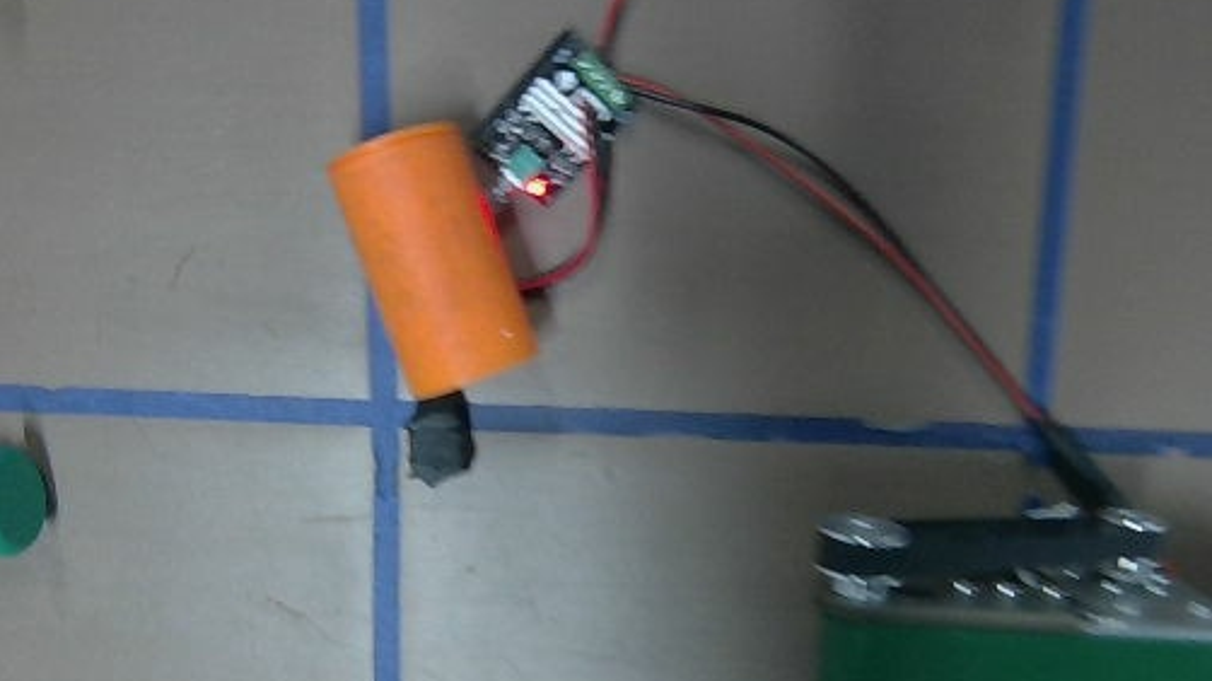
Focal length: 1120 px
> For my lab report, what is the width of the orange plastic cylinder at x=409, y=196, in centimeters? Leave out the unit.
4.3
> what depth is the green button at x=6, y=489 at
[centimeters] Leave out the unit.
39.1
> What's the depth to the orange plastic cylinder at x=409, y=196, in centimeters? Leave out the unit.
35.4
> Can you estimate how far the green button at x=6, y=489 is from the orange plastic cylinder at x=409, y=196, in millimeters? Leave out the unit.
179
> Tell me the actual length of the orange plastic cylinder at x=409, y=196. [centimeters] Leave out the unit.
8.2
